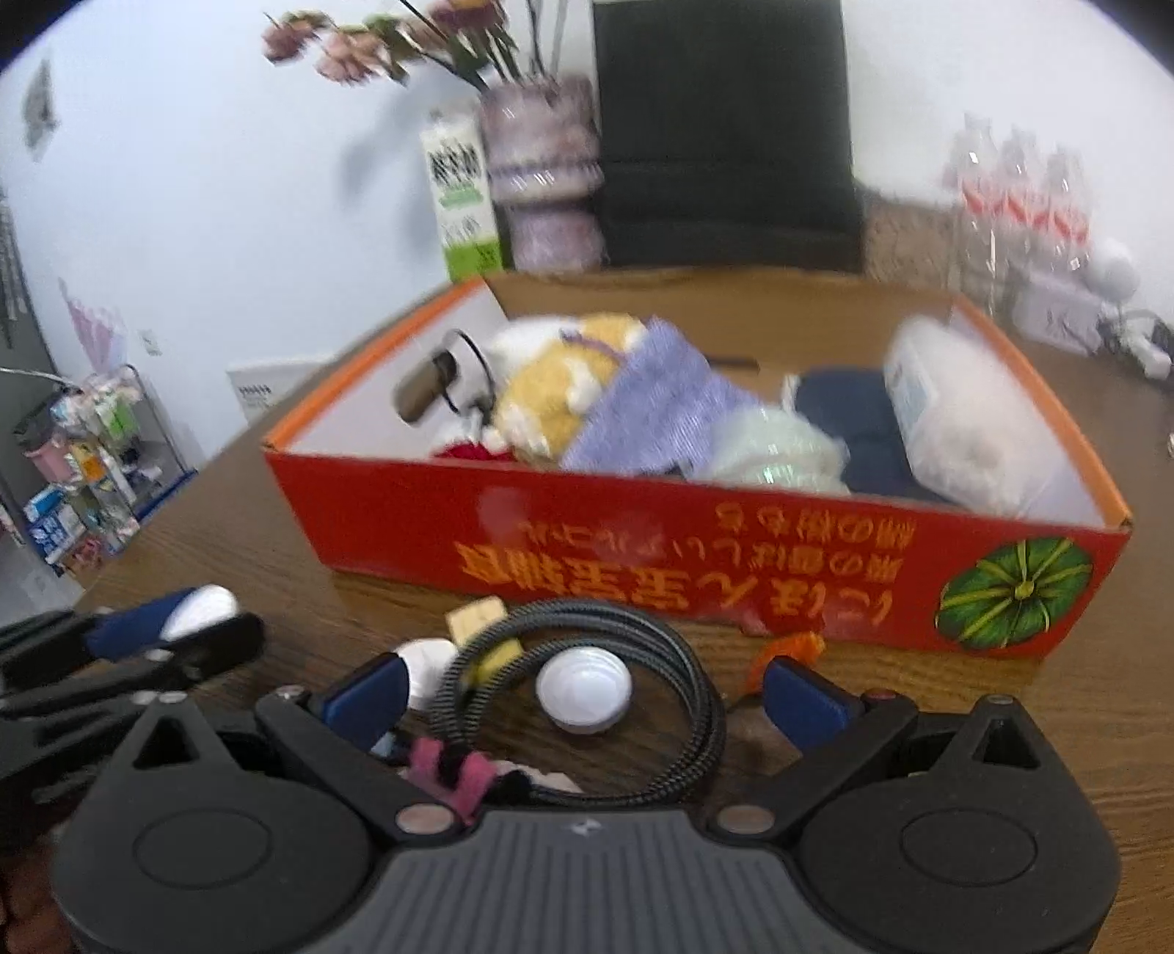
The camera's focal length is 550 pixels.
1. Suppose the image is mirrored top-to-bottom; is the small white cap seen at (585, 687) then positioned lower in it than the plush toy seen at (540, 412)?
no
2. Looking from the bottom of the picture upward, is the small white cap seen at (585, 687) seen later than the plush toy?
no
